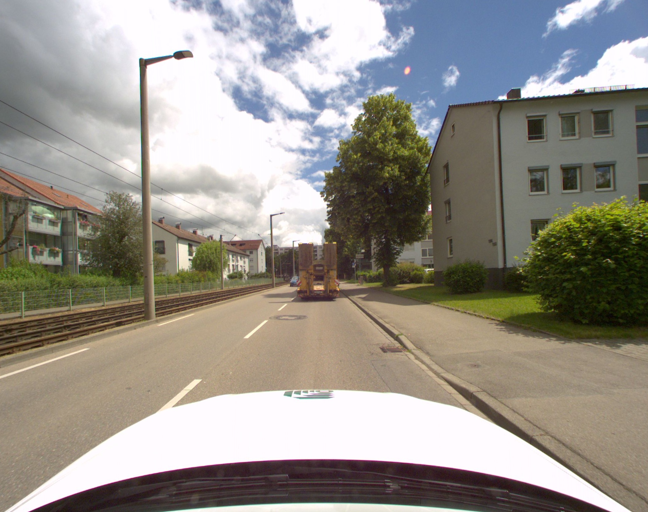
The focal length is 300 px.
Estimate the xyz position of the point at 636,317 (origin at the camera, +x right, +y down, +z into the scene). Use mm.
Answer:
(6251, 1239, 6510)

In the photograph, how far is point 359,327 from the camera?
8831mm

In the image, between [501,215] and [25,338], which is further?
[501,215]

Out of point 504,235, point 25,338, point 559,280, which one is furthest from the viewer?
point 504,235

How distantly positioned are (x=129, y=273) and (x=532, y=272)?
27340 mm

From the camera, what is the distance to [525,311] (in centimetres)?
868

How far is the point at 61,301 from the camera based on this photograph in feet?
55.9

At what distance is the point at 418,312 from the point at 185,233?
186 feet

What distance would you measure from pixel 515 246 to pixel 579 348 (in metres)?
11.8

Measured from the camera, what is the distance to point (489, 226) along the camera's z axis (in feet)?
55.0

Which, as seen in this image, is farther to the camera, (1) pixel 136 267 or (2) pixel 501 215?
(1) pixel 136 267

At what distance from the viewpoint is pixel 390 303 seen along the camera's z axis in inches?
559

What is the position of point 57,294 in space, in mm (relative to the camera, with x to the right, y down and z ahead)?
(-15688, 2255, 16815)

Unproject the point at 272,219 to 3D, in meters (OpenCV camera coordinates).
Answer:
(-6.92, -4.71, 40.16)

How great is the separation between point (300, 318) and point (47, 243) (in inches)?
1125

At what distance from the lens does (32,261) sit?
2227 centimetres

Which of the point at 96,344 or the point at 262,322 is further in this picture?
the point at 262,322

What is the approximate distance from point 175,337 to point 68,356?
7.52 feet

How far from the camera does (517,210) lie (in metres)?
16.0

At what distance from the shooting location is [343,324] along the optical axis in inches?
365

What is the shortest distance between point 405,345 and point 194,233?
6714cm

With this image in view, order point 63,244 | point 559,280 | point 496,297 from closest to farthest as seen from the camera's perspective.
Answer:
point 559,280 → point 496,297 → point 63,244

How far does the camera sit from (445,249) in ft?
75.3
